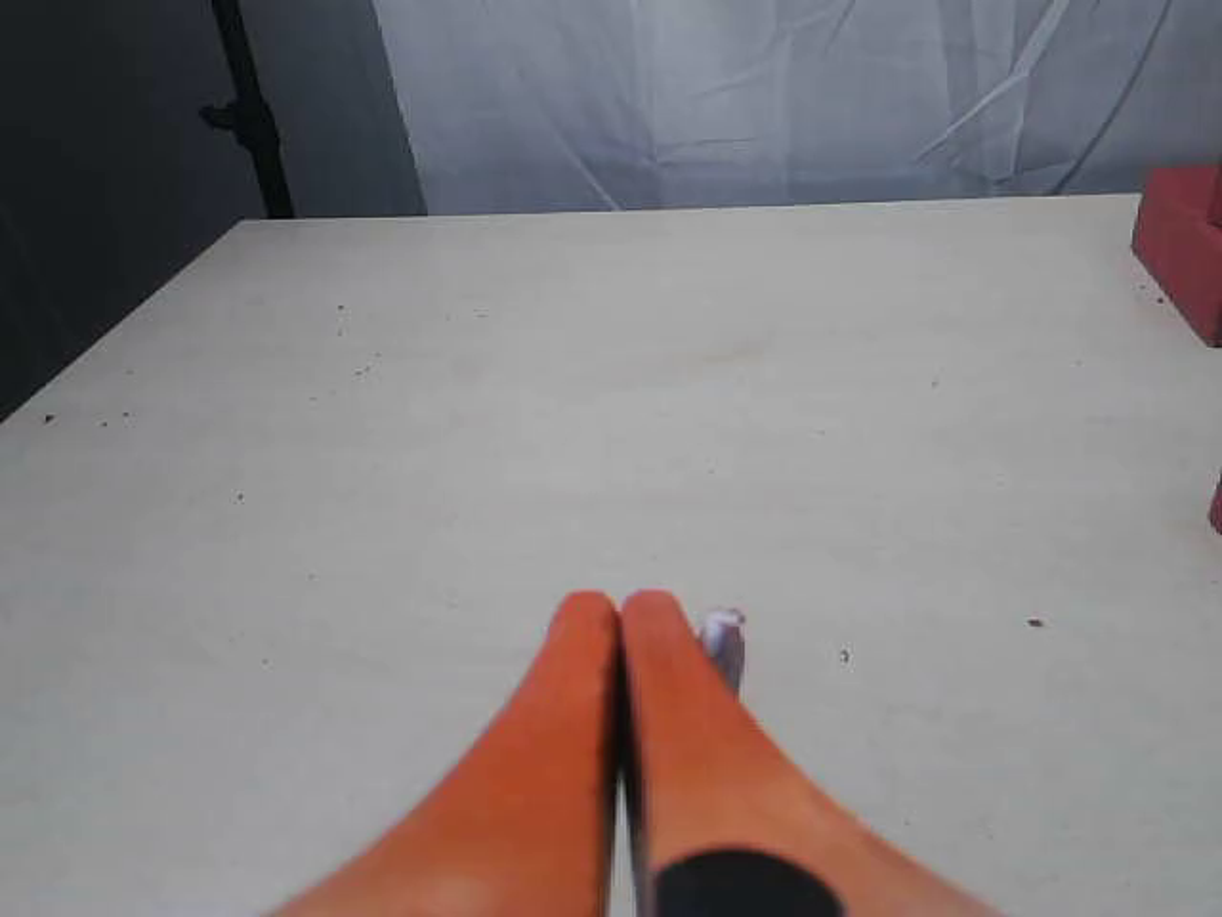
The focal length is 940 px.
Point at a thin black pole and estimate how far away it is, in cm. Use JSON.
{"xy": [249, 119], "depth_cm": 71.8}
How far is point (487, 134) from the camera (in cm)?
72.4
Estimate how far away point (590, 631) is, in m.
0.102
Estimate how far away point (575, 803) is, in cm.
7.2
